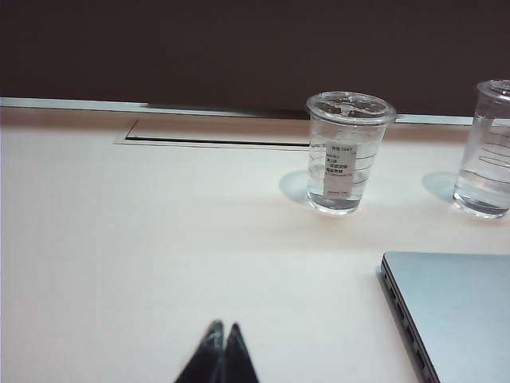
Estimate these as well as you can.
Operator: If the arms must not cross, with one working from the image's left and the other from its right, which object goes to the left arm, the laptop at (458, 306) or the short labelled cup at (348, 152)?
Robot: the short labelled cup
Operator: Someone faces the lens and wants the coffee cup at (486, 147). Starting from the short labelled cup at (348, 152), which way should they reach, their left or right?
Robot: left
Operator: If the image were flipped top to bottom before planning, on which side, left or right, would the coffee cup at (486, 147) appear?
Robot: right
Operator: If the arm drove the camera straight at either of the laptop at (458, 306) or the coffee cup at (486, 147) at the same speed, which would leave more time to stop before impact?
Robot: the coffee cup
Operator: Turn the image a quarter turn anticlockwise: which of the short labelled cup at (348, 152) or the laptop at (458, 306) is then nearer the left-hand edge?
Robot: the short labelled cup
Operator: If pixel rows were numbered from the bottom of the photo upward, which of the short labelled cup at (348, 152) or the laptop at (458, 306) would sit on a higher-numbered row?
Robot: the short labelled cup
